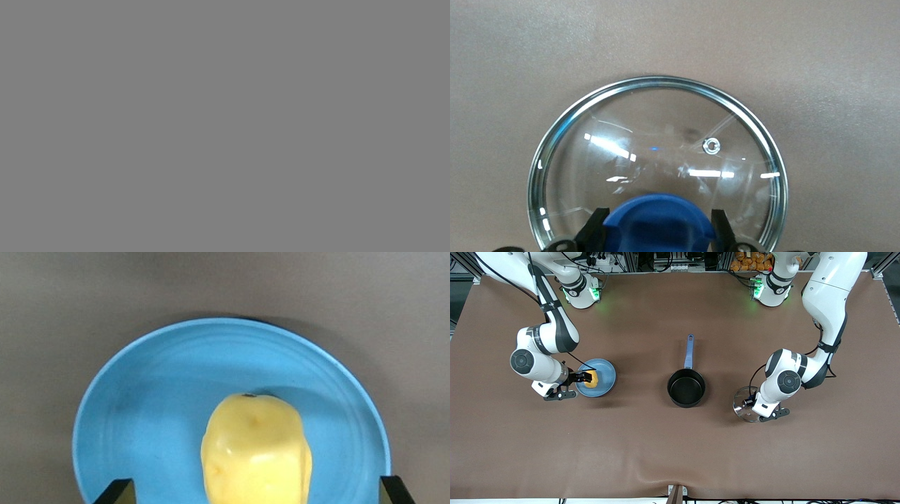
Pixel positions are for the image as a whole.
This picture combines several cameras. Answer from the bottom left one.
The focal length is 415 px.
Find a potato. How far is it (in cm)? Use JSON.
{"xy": [257, 471], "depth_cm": 22.3}
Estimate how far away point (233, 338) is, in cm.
24.4
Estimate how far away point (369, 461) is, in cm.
25.4
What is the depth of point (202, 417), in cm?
26.3
